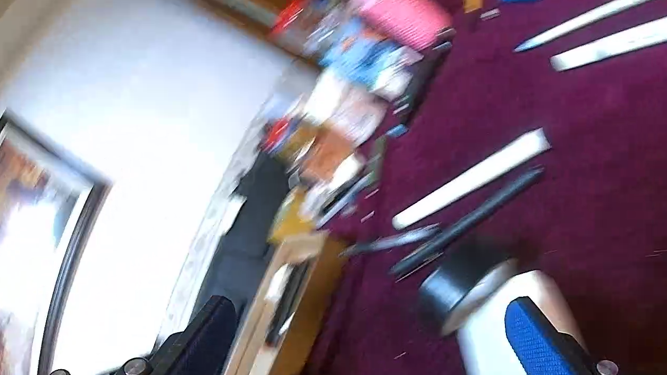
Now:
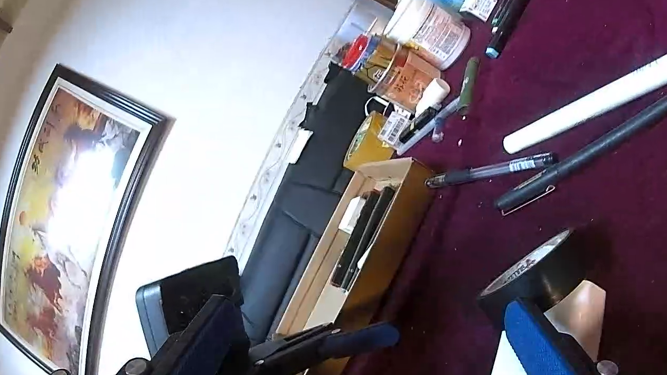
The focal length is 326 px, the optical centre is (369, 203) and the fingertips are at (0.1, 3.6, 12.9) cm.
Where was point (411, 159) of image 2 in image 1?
[327, 232]
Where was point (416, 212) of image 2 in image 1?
[333, 279]
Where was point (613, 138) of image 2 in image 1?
[487, 207]
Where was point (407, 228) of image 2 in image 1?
[325, 295]
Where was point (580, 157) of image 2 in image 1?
[459, 226]
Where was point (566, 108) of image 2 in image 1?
[453, 181]
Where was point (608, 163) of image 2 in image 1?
[485, 229]
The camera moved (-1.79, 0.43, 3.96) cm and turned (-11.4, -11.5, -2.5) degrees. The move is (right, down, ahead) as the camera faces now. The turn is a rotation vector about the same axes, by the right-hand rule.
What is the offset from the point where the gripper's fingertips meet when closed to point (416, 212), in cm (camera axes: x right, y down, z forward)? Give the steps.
In image 1: (333, 279)
Lens distortion: too large to triangulate
Estimated depth ~ 31.7 cm
Right of the camera = (x - centre x) * depth / focal length = (416 - 369) * 31.7 / 326 = 4.6 cm
Down from the camera = (y - centre y) * depth / focal length = (212 - 203) * 31.7 / 326 = 0.9 cm
From the fingertips = (right, down, depth) - fingertips = (4.6, 0.9, 31.7) - (0.1, 3.6, 12.9) = (4.5, -2.7, 18.8) cm
Between the fingers? no
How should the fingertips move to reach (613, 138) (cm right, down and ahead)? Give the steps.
In image 1: (487, 207)
Lens distortion: too large to triangulate
Estimated depth ~ 13.9 cm
Right of the camera ~ 13.4 cm
Down from the camera ~ -3.6 cm
From the fingertips = (right, down, depth) - fingertips = (13.4, -3.6, 13.9) - (0.1, 3.6, 12.9) = (13.3, -7.2, 1.0) cm
Between the fingers? no
